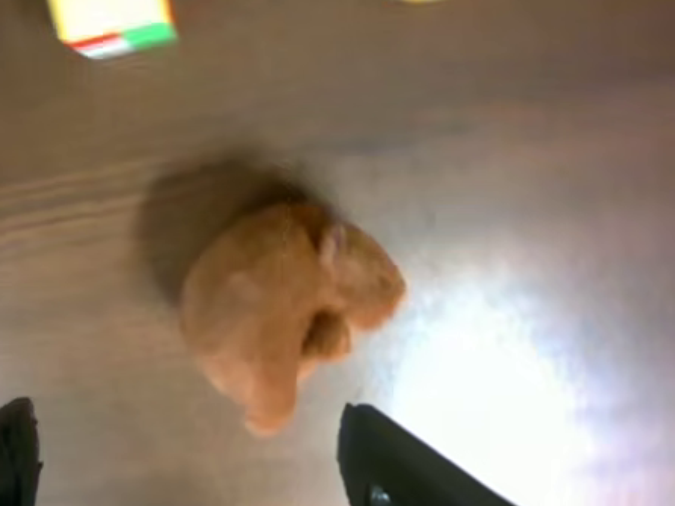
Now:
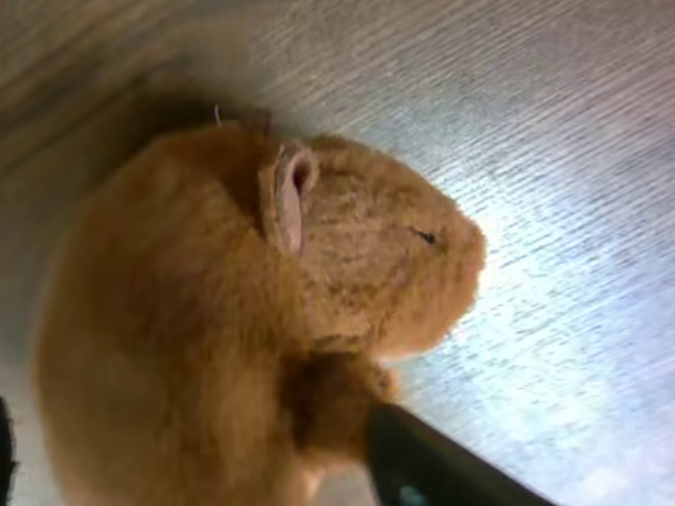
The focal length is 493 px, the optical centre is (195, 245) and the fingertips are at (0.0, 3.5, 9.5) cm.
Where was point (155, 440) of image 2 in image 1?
[256, 321]
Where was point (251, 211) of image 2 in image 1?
[315, 243]
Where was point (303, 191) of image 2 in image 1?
[337, 245]
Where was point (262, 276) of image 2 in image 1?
[311, 270]
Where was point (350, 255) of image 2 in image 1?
[348, 277]
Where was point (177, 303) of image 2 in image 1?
[273, 273]
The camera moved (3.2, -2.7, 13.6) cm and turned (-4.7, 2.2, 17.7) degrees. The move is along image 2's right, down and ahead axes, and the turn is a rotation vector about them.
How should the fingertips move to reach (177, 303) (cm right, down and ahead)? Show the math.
Same point in image 1: (273, 273)
Lens distortion: small
Corrected for the turn = (273, 273) rotated by (4.7, -2.2, -17.7) degrees = (253, 211)
Shift in y = 211 − 303 = -92 px
Pixels from centre = 211 − 245 = -34 px
Depth = (focal length × move down − pixels from centre × move ahead) / shift = (493 × (-2.7) − (-34) × 13.6) / (-92) = (-1331.1 − (-462.4)) / (-92) = -868.7 / (-92) = 9.4 cm
Right of the camera = (x − centre x) × depth / focal length = (177 − 195) × 9.4 / 493 = -0.3 cm
Down from the camera = (y − centre y) × depth / focal length = (303 − 245) × 9.4 / 493 = 1.1 cm
From the fingertips = (right, down, depth) − fingertips = (-0.3, 1.1, 9.4) − (0.0, 3.5, 9.5) = (-0.3, -2.4, -0.1) cm
Is that point where the fingertips would close? no
